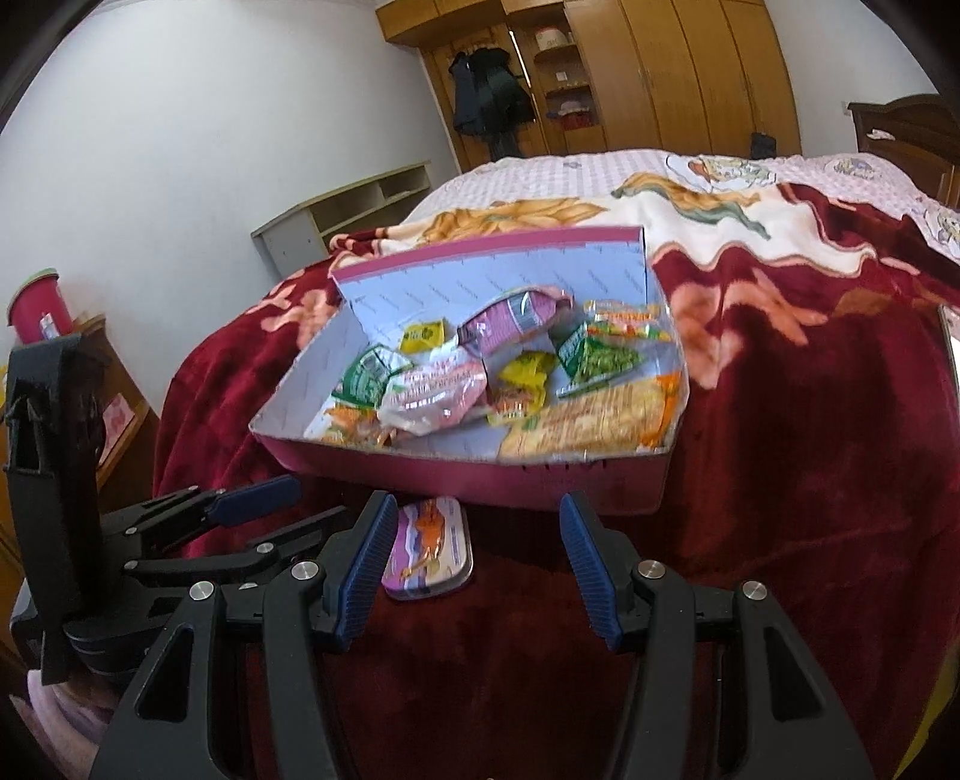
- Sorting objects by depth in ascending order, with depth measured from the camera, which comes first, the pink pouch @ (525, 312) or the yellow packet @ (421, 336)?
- the pink pouch
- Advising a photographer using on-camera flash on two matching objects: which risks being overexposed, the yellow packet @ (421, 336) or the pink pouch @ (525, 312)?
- the pink pouch
